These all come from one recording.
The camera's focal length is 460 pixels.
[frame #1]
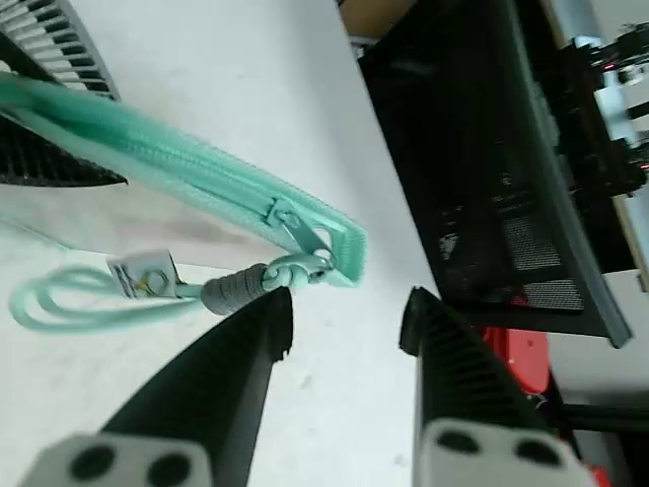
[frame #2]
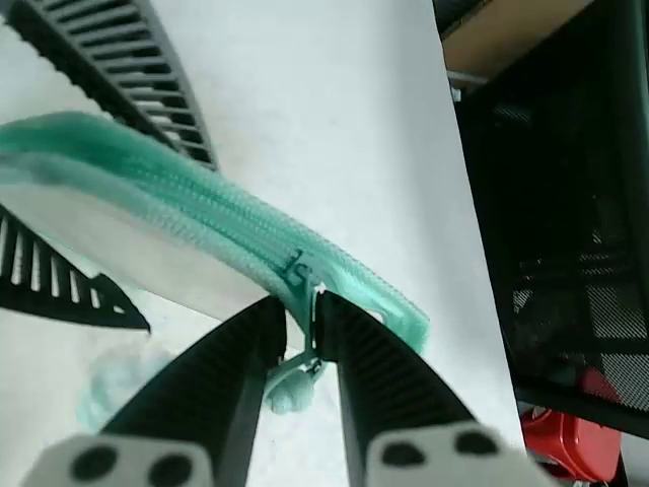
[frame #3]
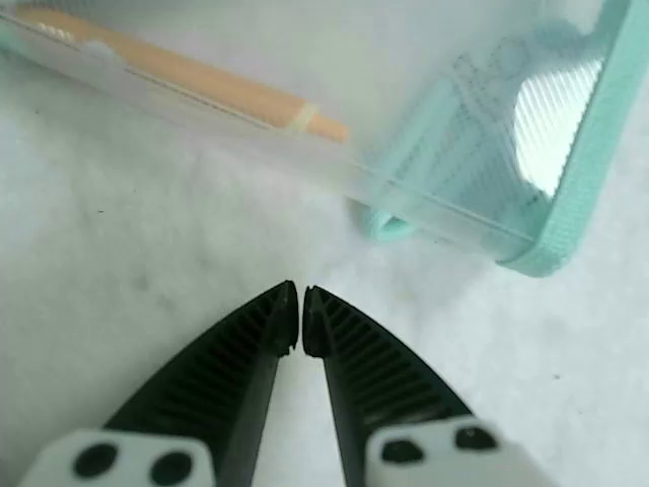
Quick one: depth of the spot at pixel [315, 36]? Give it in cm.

approx. 19.4 cm

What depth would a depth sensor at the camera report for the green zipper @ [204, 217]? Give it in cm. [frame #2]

approx. 12.4 cm

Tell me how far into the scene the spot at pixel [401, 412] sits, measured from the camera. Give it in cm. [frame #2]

approx. 9.0 cm

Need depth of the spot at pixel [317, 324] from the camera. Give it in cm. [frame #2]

approx. 13.4 cm

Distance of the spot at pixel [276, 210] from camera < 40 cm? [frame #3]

yes

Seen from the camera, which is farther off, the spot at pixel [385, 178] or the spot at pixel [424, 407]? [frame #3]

the spot at pixel [385, 178]

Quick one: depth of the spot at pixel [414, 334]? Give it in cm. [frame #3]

approx. 18.3 cm

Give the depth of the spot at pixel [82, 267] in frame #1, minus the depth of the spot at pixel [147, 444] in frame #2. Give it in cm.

25.5 cm

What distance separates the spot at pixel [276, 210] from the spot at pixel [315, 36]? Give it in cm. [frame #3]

approx. 7.6 cm

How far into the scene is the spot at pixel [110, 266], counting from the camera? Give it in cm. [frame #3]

approx. 17.6 cm

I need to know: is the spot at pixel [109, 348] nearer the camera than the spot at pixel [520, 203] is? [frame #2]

yes

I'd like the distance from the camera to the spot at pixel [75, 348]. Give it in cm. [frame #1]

approx. 32.5 cm

